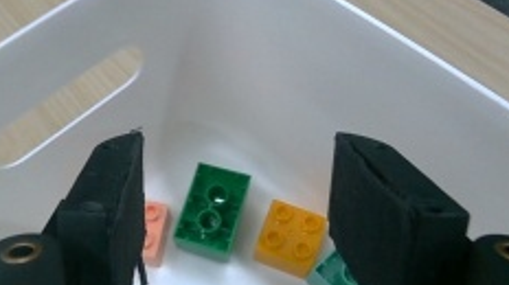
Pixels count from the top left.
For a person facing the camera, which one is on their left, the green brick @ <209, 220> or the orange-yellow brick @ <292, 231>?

The orange-yellow brick

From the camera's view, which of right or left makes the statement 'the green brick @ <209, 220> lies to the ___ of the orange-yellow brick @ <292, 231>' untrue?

Right

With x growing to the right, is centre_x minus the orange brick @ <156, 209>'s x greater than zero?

Yes

